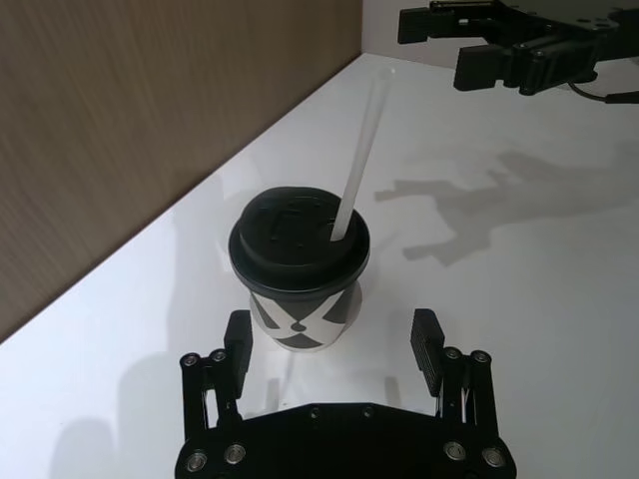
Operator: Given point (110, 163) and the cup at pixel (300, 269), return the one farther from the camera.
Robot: point (110, 163)
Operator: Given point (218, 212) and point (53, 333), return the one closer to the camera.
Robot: point (53, 333)
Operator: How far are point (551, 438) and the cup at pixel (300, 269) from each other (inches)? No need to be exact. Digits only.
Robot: 8
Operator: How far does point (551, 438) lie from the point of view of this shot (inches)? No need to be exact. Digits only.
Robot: 10
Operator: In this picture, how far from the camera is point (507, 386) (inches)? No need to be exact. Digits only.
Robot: 11
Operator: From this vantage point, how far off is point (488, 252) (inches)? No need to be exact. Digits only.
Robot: 14
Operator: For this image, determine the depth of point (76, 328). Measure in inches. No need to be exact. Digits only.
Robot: 13
